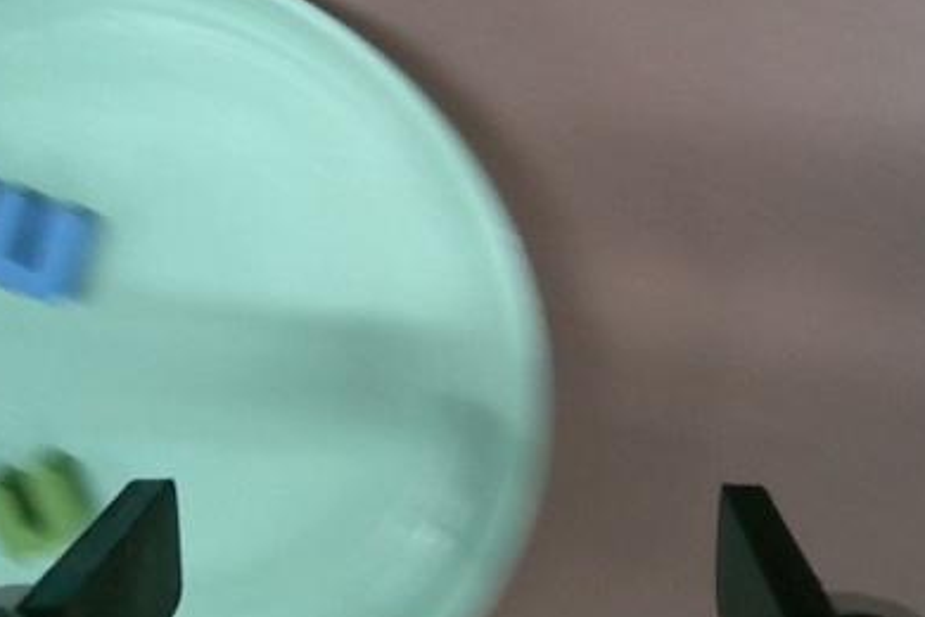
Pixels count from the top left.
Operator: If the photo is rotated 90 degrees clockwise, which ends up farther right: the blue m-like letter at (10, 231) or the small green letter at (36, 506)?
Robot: the blue m-like letter
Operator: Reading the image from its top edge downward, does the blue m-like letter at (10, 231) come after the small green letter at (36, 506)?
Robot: no
